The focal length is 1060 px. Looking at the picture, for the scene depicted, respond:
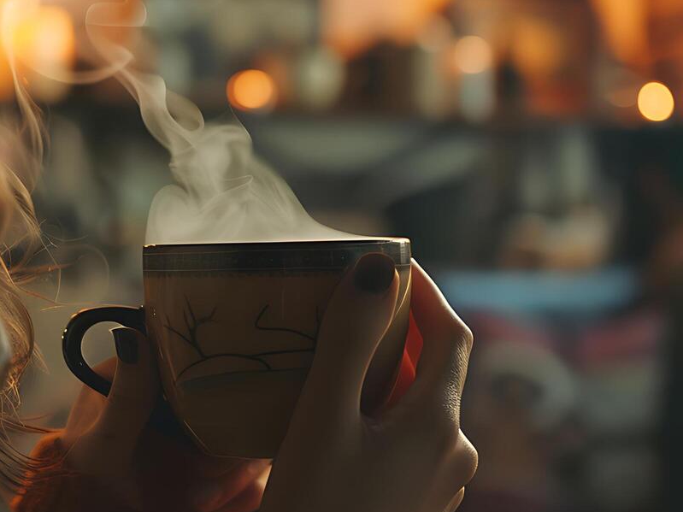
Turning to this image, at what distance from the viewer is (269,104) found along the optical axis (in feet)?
10.3

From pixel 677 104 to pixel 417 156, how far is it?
862mm

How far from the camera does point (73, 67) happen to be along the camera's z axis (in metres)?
3.02

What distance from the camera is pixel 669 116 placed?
3451 mm

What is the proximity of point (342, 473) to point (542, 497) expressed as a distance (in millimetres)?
1763

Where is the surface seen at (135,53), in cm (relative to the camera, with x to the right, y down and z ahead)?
(-59, -58, 304)

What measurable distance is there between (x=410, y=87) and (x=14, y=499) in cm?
271

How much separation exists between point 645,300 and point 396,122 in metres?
1.06

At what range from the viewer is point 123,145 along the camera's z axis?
3070mm

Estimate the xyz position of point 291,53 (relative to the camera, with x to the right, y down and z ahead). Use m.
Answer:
(-0.15, -0.60, 3.17)

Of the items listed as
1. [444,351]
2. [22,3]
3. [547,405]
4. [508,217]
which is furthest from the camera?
[508,217]

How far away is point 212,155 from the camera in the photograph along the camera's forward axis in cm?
76

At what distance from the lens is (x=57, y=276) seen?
845mm

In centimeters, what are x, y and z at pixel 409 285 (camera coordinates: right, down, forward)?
(4, 2, 56)

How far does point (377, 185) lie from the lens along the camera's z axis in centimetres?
336

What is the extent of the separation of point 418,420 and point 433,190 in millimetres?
2885

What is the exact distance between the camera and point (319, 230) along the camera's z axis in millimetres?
718

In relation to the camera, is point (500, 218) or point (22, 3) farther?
point (500, 218)

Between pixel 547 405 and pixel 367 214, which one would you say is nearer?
pixel 547 405

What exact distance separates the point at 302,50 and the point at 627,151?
1.15 metres

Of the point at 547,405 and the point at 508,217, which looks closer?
the point at 547,405

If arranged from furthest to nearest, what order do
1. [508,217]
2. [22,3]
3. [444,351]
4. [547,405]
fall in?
[508,217]
[22,3]
[547,405]
[444,351]

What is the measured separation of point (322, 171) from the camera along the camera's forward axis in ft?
10.8
